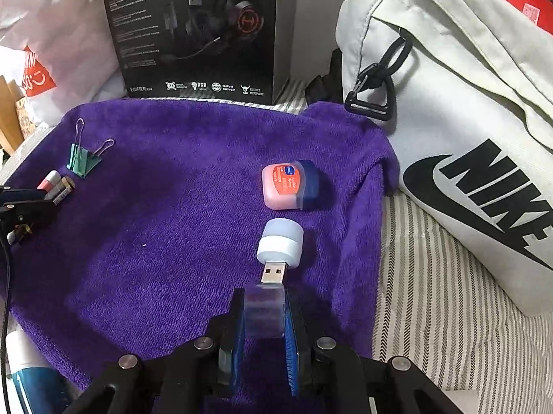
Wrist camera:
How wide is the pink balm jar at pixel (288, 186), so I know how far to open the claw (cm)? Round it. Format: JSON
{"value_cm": 4}
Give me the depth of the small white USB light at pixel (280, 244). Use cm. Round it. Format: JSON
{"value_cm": 12}
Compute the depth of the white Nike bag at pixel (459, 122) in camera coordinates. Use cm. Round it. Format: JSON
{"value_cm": 10}
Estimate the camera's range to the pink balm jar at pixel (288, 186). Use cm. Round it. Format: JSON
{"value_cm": 15}
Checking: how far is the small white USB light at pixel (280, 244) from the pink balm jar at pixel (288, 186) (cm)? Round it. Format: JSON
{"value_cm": 4}
